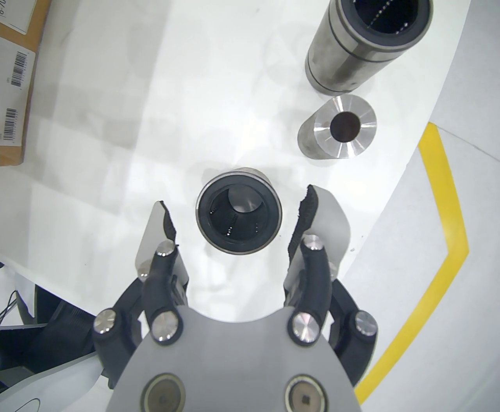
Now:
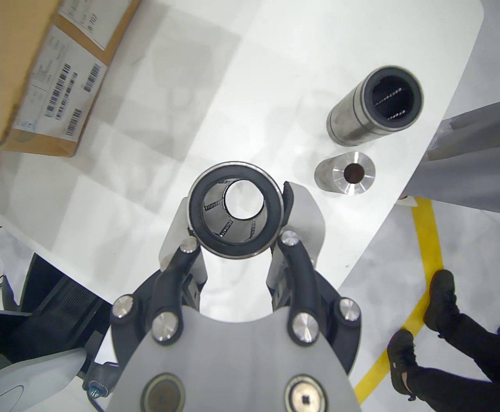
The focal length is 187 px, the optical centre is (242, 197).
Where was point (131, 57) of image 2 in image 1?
[59, 34]
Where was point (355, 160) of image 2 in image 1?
[344, 106]
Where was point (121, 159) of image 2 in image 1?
[68, 157]
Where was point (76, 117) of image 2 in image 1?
[11, 118]
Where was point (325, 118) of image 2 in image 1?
[302, 60]
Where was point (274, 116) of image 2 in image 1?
[235, 70]
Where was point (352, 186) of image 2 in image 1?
[347, 146]
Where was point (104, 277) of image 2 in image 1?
[83, 290]
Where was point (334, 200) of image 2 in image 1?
[327, 169]
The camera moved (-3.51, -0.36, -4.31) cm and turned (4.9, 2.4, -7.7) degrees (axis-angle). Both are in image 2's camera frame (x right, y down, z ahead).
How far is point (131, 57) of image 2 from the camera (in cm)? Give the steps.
Match in image 1: (59, 34)
Lens distortion: too large to triangulate
Depth ≈ 21.7 cm
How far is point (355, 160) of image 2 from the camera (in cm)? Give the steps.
Match in image 1: (344, 106)
Lens distortion: too large to triangulate
Depth ≈ 15.7 cm
